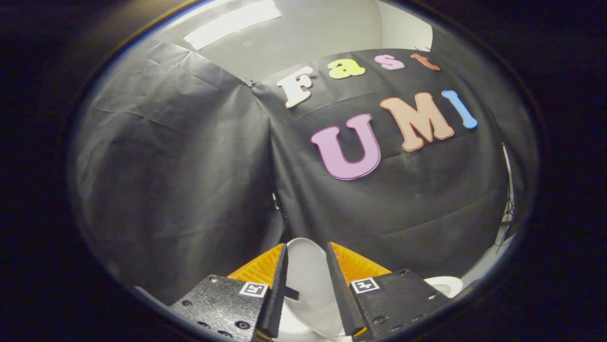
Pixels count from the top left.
1. What's the z-distance of the spot at <251, 184> from the camera?
[A] 35.8 cm
[B] 12.4 cm
[C] 60.8 cm
[D] 21.0 cm
C
2. Any idea how far the spot at <297, 85> is from the spot at <360, 223>?
[A] 215.4 cm
[B] 44.6 cm
[C] 98.0 cm
C
3. Is it the case that the spot at <421, 158> is closer to the camera than the spot at <307, 163>?
[A] Yes
[B] No
A
4. From this vantage point, how far off is the spot at <294, 144>?
[A] 80.3 cm
[B] 164.7 cm
A
5. Depth to the spot at <297, 85>, please.
[A] 145.6 cm
[B] 256.2 cm
[C] 82.8 cm
[D] 47.0 cm
C
6. Need depth of the spot at <336, 132> from the camera.
[A] 31.6 cm
[B] 70.7 cm
[C] 47.3 cm
[D] 21.2 cm
B
7. What is the distance between the camera and the spot at <360, 223>?
[A] 62.3 cm
[B] 220.3 cm
[C] 117.2 cm
A
